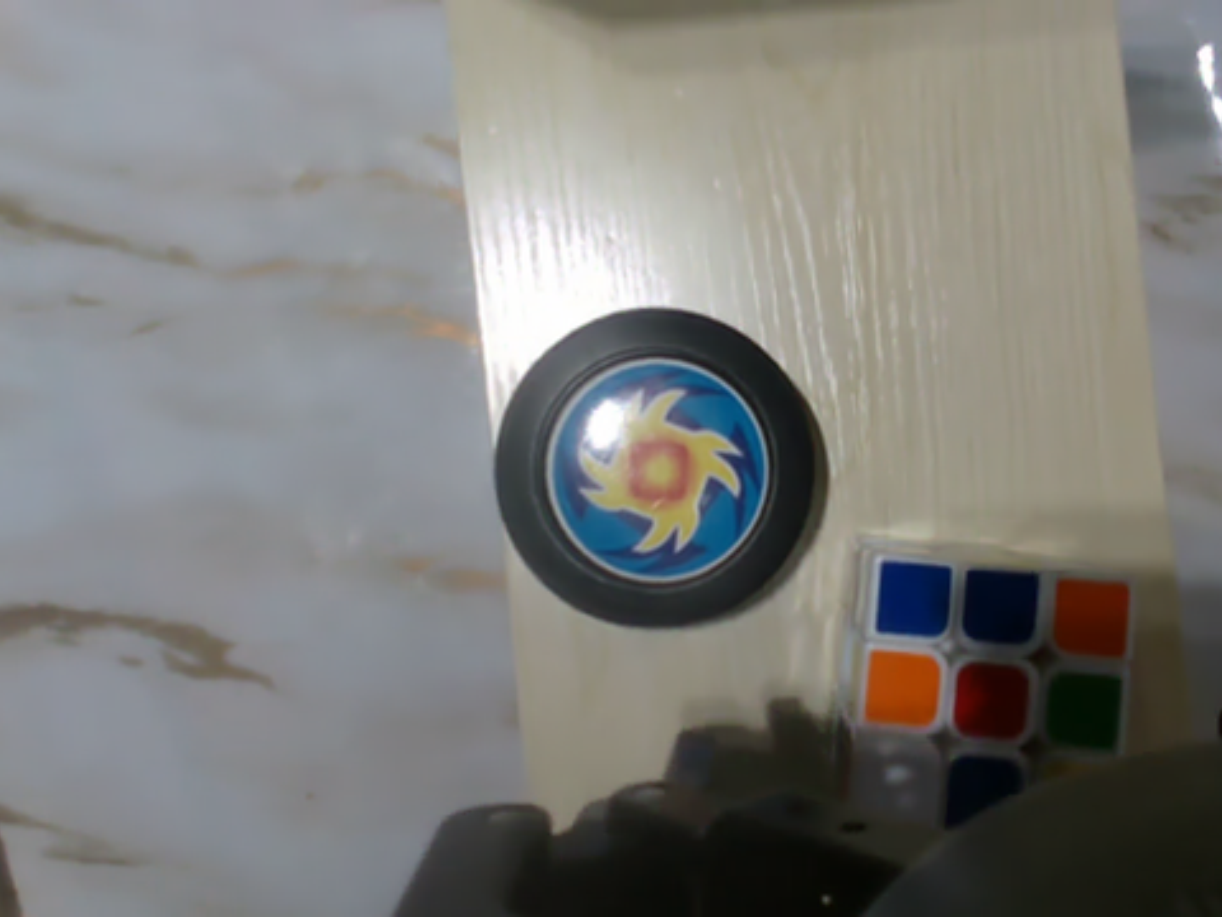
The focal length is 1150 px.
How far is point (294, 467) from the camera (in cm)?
41.7
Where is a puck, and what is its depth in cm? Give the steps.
Location: (658, 441)
Edge pixels: (542, 355), (769, 582)
Size in the image = √((769 - 542)² + (582 - 355)²) = 321 px
Actual size ≈ 7.3 cm
Depth = focal length · actual size / size in the image = 1150 · 7.3 / 321 = 26.2 cm
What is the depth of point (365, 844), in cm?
41.6
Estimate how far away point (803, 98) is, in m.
0.291
